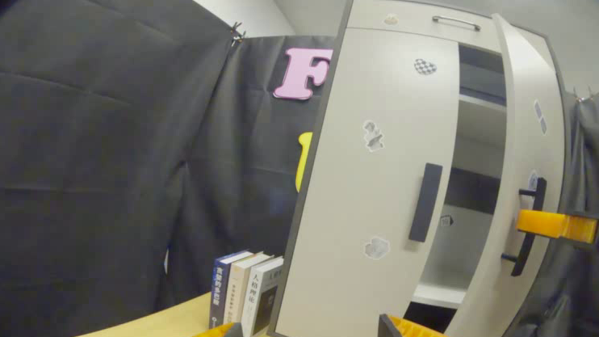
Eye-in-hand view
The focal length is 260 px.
the point at (292, 227) depth (from camera): 19.6 inches
the point at (222, 23) camera range: 47.4 inches
the point at (258, 90) z-depth: 45.4 inches
the point at (375, 291) or the point at (291, 5) farther away: The point at (291, 5)
the point at (464, 221) camera distance: 24.6 inches
